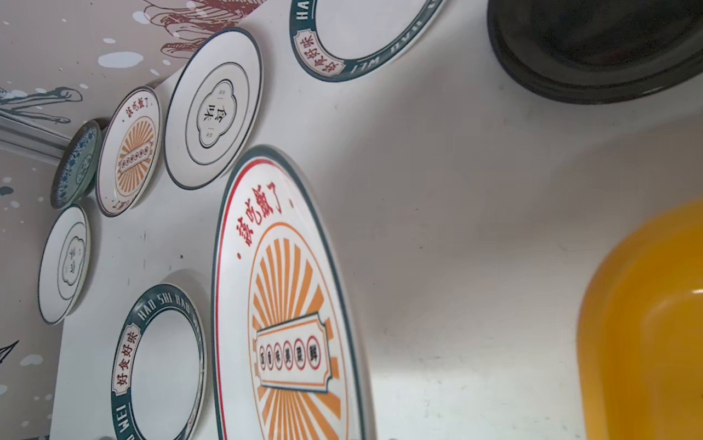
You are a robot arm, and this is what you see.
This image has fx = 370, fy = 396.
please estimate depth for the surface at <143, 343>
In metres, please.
0.442 m.

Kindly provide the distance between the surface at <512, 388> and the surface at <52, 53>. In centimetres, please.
67.4 cm.

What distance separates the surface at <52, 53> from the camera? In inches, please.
21.4 in.

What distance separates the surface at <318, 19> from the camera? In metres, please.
0.377 m.

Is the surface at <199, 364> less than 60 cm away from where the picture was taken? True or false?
True.

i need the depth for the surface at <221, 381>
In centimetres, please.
21.8 cm.

